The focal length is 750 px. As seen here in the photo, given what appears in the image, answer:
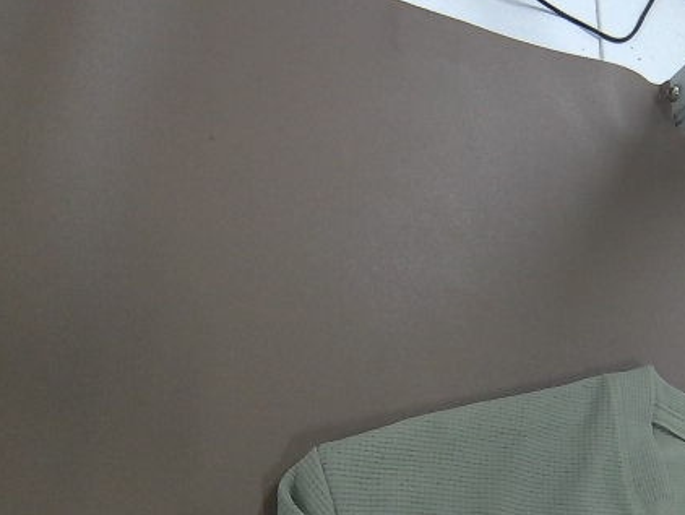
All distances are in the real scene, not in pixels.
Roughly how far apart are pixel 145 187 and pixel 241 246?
45mm

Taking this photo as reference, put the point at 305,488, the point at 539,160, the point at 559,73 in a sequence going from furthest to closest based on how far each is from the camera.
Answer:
the point at 559,73 > the point at 539,160 > the point at 305,488

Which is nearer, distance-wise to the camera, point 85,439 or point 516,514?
point 85,439

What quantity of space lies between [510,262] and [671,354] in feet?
0.302

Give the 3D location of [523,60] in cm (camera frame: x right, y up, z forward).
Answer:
(9.9, 10.7, 41.2)

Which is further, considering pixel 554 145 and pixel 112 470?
pixel 554 145

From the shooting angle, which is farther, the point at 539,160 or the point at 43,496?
the point at 539,160

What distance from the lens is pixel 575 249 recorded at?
1.200 ft

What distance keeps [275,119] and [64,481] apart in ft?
0.576

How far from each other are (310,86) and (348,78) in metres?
0.021

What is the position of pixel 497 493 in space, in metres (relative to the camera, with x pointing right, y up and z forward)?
(0.062, -0.095, 0.298)

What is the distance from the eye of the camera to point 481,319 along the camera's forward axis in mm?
332

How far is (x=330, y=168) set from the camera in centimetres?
34.2

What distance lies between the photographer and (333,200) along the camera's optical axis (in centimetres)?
33.6

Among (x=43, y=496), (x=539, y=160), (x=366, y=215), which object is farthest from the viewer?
(x=539, y=160)

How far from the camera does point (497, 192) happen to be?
366mm

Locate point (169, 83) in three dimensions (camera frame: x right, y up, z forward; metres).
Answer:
(-0.075, 0.075, 0.337)

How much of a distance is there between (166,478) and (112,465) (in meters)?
0.019

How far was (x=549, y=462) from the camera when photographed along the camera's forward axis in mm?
311

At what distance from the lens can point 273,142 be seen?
339mm

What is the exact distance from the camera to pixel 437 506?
28.9 centimetres

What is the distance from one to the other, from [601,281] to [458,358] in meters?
0.093

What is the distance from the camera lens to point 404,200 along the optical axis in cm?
34.7
